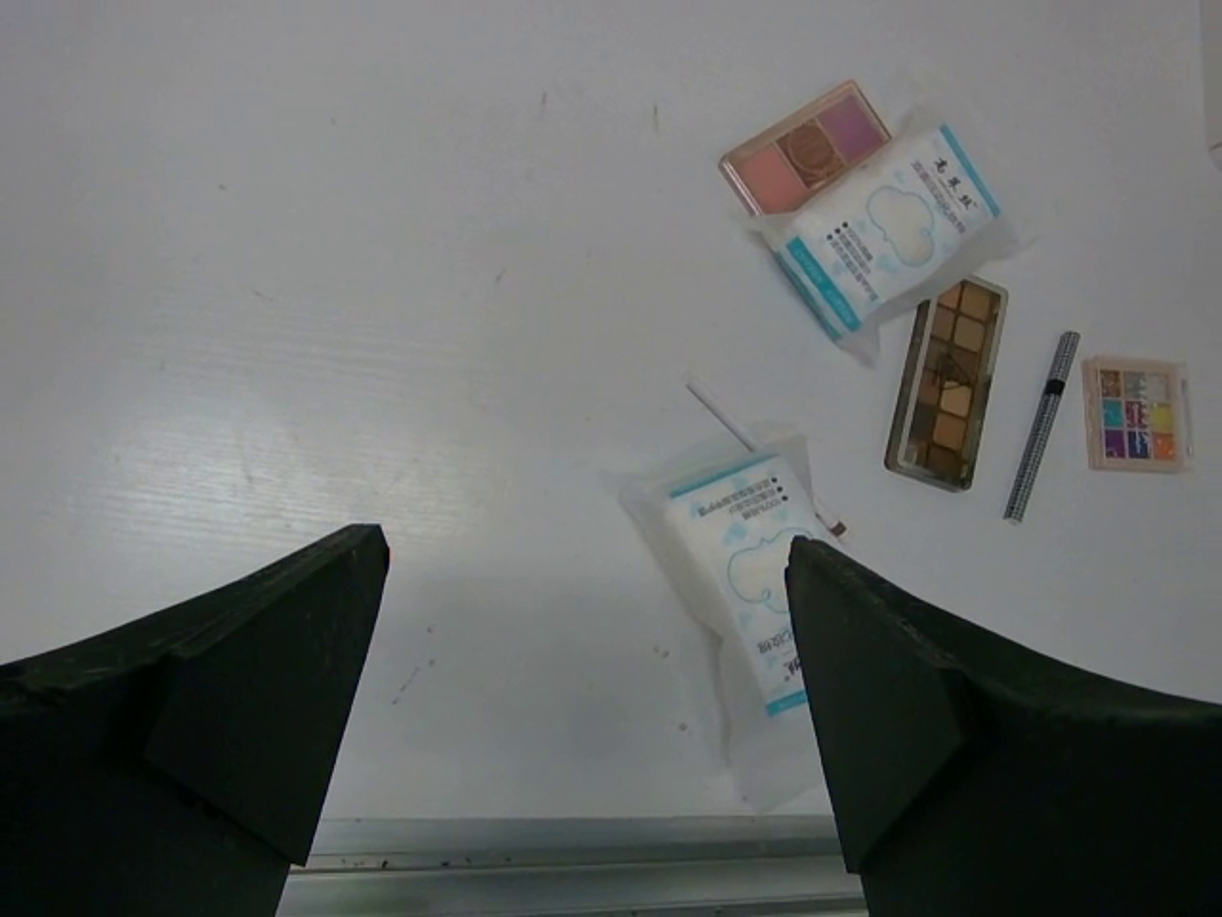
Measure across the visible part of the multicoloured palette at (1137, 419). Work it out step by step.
Physical size ≈ 7.1 cm
Edges: (1137, 360), (1137, 469)
Size in pixels = 469 - 360 = 109 px
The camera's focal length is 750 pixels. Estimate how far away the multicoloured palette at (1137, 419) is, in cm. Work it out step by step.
Depth = focal length * physical size / size in pixels = 750 * 7.1 / 109 = 48.9 cm
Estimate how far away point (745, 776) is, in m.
0.39
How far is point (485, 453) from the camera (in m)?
0.38
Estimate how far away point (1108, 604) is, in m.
0.46
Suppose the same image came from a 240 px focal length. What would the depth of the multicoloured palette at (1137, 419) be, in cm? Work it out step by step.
Depth = focal length * physical size / size in pixels = 240 * 7.1 / 109 = 15.6 cm
